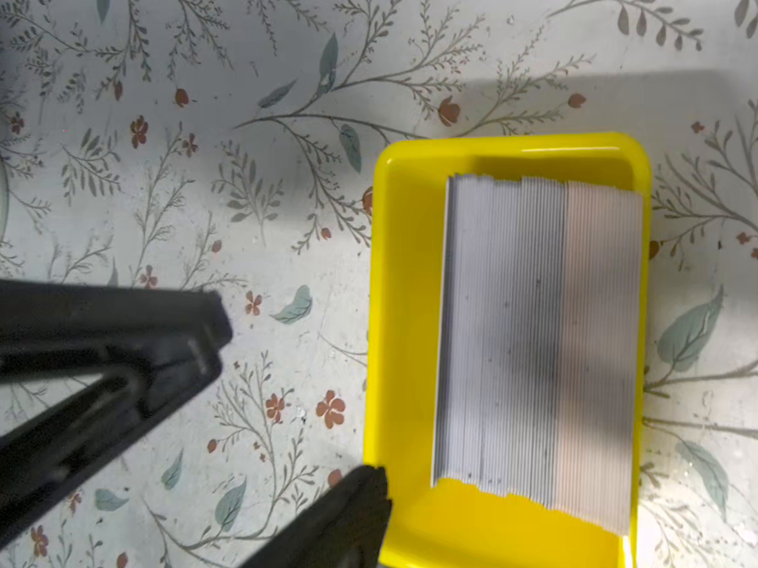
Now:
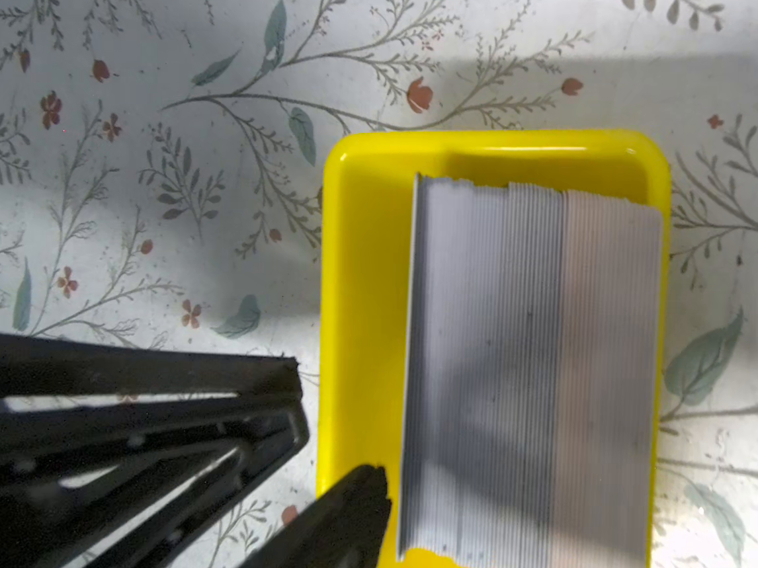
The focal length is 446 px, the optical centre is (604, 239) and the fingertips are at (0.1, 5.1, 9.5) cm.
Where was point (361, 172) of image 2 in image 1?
[403, 173]
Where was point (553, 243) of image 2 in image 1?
[557, 224]
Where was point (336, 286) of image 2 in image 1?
[382, 271]
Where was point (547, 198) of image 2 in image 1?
[551, 187]
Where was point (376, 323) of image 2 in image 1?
[415, 303]
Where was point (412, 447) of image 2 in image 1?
[443, 397]
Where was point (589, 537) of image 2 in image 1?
[587, 462]
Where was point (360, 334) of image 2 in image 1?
[402, 314]
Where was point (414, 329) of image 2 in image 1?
[446, 300]
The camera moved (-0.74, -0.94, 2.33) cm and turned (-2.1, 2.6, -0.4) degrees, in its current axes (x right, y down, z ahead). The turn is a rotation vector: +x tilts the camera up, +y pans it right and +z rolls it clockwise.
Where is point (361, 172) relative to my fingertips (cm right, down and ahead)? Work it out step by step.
In image 1: (403, 173)
Lens distortion: small, but non-square pixels can throw off triangulation
Estimated depth ≈ 12.0 cm
Right of the camera = (x - centre x) * depth / focal length = (361 - 604) * 12.0 / 446 = -6.5 cm
Down from the camera = (y - centre y) * depth / focal length = (172 - 239) * 12.0 / 446 = -1.8 cm
Offset = (right, down, depth) - fingertips = (-6.5, -1.8, 12.0) - (0.1, 5.1, 9.5) = (-6.6, -6.9, 2.5) cm
Is that point where the fingertips would close? no
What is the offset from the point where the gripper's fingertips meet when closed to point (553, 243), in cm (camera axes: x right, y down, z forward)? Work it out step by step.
In image 1: (557, 224)
Lens distortion: small
Without the rotation = (557, 224) rotated by (2.1, -2.6, 0.4) degrees = (536, 207)
Disparity in y = 207 - 243 = -36 px
Pixels from centre = 207 - 239 = -32 px
Depth = (focal length * move down - pixels from centre * move ahead) / disparity = (446 * (-0.94) - (-32) * 2.33) / (-36) = (-419.24 - (-74.56)) / (-36) = -344.68 / (-36) = 9.6 cm
Right of the camera = (x - centre x) * depth / focal length = (553 - 604) * 9.6 / 446 = -1.1 cm
Down from the camera = (y - centre y) * depth / focal length = (243 - 239) * 9.6 / 446 = 0.1 cm
Offset = (right, down, depth) - fingertips = (-1.1, 0.1, 9.6) - (0.1, 5.1, 9.5) = (-1.2, -5.0, 0.1) cm
Is that point where the fingertips would close? no
